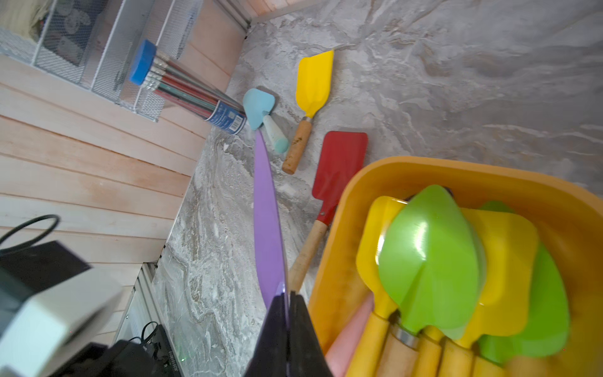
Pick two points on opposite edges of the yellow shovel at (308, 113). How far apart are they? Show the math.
Actual size ~ 15.8 cm
Edges: (301, 157), (318, 54)
Apparent size = sqrt((318 - 301)**2 + (157 - 54)**2) = 104 px
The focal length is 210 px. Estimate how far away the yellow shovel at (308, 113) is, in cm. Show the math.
Depth = focal length * actual size / apparent size = 210 * 15.8 / 104 = 31.9 cm
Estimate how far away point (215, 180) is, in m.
0.48
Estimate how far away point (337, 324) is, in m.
0.22
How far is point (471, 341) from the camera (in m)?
0.16
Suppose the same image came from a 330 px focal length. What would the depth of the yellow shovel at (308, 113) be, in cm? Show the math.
Depth = focal length * actual size / apparent size = 330 * 15.8 / 104 = 50.1 cm
